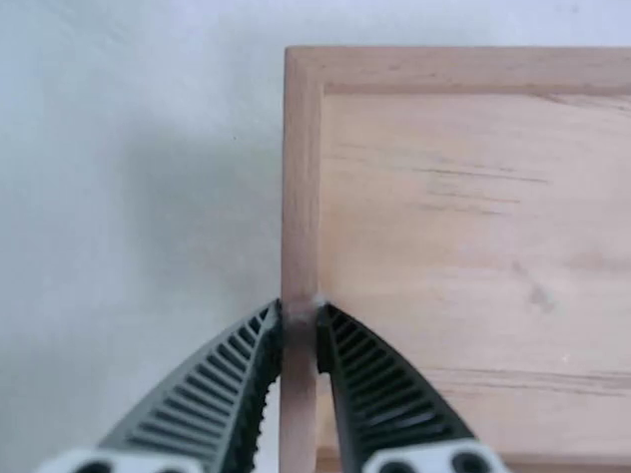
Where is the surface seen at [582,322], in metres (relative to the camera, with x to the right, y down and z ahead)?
(0.084, 0.027, 0.146)

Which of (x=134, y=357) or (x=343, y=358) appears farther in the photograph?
(x=134, y=357)

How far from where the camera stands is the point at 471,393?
0.491 ft

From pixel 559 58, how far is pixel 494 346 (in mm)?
87

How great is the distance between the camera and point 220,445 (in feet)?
0.269

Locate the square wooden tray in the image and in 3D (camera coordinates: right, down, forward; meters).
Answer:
(299, 146), at (-0.005, -0.025, 0.125)

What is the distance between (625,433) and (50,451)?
18.8 centimetres

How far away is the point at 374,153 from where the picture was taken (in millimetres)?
142

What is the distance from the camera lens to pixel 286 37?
170mm

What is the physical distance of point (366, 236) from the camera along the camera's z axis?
145mm

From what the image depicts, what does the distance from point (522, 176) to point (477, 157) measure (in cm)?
1.5

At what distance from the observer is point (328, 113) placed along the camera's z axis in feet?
0.455

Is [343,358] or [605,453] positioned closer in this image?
[343,358]

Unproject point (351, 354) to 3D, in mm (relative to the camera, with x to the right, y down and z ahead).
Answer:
(9, 28, 109)

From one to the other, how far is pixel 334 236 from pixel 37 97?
0.377ft

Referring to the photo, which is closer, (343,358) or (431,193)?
(343,358)

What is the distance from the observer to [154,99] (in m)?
0.161

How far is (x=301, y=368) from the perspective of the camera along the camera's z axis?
13.1 centimetres
